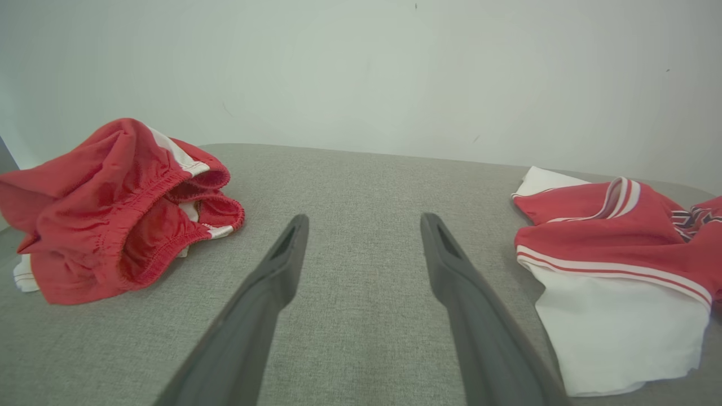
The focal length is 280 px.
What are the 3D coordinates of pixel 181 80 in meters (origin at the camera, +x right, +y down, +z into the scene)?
(-0.410, -0.311, 0.611)

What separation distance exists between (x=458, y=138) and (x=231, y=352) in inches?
27.09

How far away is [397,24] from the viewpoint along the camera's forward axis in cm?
54.3

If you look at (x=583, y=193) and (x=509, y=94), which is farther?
(x=509, y=94)

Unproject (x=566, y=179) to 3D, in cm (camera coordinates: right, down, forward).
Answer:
(29.1, -5.1, 37.2)

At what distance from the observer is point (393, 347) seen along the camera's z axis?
0.642ft

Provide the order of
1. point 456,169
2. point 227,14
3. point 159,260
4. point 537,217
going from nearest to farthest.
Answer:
1. point 159,260
2. point 537,217
3. point 456,169
4. point 227,14

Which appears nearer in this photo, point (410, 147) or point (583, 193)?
point (583, 193)

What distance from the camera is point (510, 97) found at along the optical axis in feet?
1.98

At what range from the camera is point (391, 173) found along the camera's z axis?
40.4 cm

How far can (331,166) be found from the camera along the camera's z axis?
0.42 meters

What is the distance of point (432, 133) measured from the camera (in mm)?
652

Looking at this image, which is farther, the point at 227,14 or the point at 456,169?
the point at 227,14

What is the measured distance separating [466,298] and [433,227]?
3.1 cm

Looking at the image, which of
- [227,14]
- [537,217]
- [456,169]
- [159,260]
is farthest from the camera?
[227,14]

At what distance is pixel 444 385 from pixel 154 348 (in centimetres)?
20.3

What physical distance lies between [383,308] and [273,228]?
141mm

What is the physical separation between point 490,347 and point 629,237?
0.27 m

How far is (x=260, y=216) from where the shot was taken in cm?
29.9

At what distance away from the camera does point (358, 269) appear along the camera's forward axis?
0.804 ft

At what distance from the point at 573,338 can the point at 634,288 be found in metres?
0.07

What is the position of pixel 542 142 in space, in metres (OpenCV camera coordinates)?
(0.448, -0.180, 0.650)

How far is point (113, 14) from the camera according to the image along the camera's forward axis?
544 mm
